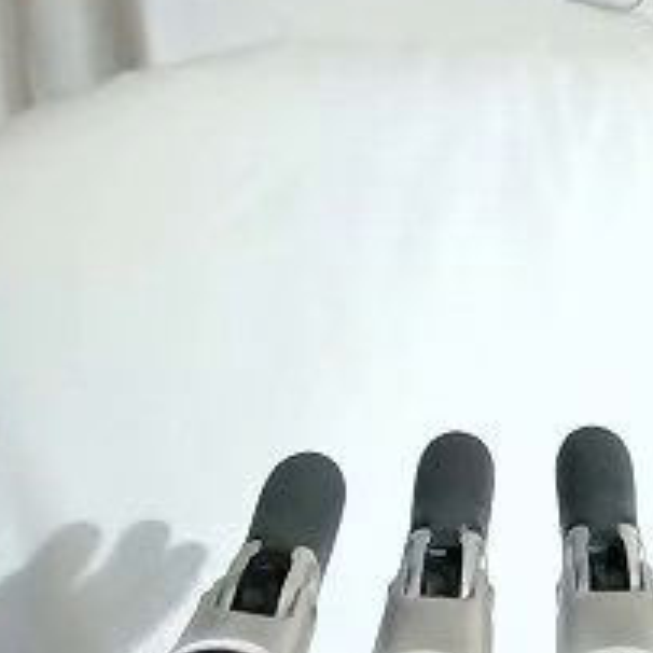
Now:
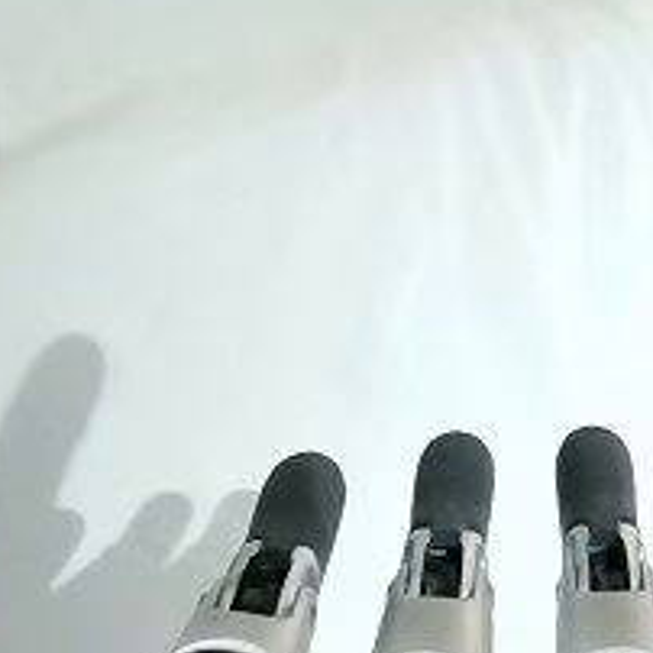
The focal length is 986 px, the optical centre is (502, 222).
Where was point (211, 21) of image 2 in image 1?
[317, 13]
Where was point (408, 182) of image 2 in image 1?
[460, 144]
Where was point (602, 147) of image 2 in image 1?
[613, 157]
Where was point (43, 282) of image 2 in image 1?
[196, 149]
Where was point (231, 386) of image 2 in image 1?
[319, 243]
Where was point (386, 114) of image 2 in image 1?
[448, 95]
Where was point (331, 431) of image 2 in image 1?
[385, 290]
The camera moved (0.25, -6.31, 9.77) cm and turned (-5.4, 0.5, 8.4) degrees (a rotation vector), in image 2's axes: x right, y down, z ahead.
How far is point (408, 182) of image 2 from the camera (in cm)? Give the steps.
Same point in image 1: (460, 144)
Lens distortion: small
Corrected for the turn = (460, 144) rotated by (5.4, -0.5, -8.4) degrees = (433, 58)
Disparity in y = 58 − 182 = -124 px
Pixels from centre = 58 − 222 = -164 px
Depth = (focal length × move down − pixels from centre × move ahead) ÷ disparity = (986 × (-6.31) − (-164) × 9.77) ÷ (-124) = (-6221.66 − (-1602.28)) ÷ (-124) = -4619.38 ÷ (-124) = 37.3 cm
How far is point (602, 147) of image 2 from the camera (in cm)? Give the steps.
Same point in image 1: (613, 157)
Lens distortion: small
Corrected for the turn = (613, 157) rotated by (5.4, -0.5, -8.4) degrees = (588, 48)
Disparity in y = 48 − 147 = -99 px
Pixels from centre = 48 − 222 = -174 px
Depth = (focal length × move down − pixels from centre × move ahead) ÷ disparity = (986 × (-6.31) − (-174) × 9.77) ÷ (-99) = (-6221.66 − (-1699.98)) ÷ (-99) = -4521.68 ÷ (-99) = 45.7 cm
